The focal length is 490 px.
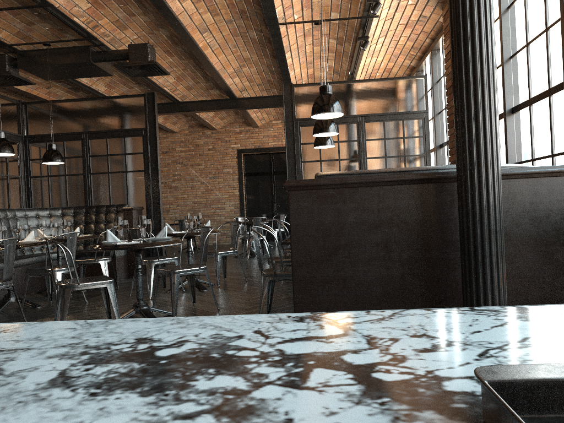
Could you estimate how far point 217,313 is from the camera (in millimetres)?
4801

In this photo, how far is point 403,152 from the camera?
8.07m

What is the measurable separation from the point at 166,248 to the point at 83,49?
26.7ft

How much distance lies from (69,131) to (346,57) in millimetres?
4955

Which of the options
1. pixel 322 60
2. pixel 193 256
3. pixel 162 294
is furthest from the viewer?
pixel 193 256

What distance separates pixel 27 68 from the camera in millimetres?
7074

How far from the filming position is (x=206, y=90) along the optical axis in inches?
425

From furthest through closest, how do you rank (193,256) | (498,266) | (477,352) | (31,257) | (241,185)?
(241,185)
(193,256)
(31,257)
(498,266)
(477,352)

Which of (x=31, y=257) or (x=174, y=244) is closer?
(x=174, y=244)

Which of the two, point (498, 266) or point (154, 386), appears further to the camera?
point (498, 266)

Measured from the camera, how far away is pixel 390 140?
8.09 m

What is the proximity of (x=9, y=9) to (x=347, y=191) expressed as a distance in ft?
16.7

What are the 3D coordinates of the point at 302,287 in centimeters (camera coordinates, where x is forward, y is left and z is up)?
(267, -11, -42)

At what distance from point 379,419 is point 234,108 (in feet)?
35.6

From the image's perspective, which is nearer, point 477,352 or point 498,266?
point 477,352

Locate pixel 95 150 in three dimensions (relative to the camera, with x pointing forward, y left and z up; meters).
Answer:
(8.41, 3.22, 1.06)

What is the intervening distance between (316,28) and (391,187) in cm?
542

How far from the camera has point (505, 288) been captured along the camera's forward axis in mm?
2314

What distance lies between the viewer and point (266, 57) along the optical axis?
8.39 metres

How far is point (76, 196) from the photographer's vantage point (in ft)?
27.7

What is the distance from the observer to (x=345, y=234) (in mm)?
2655

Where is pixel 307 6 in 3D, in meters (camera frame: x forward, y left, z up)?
(6.49, -0.34, 2.73)

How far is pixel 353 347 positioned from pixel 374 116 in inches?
317
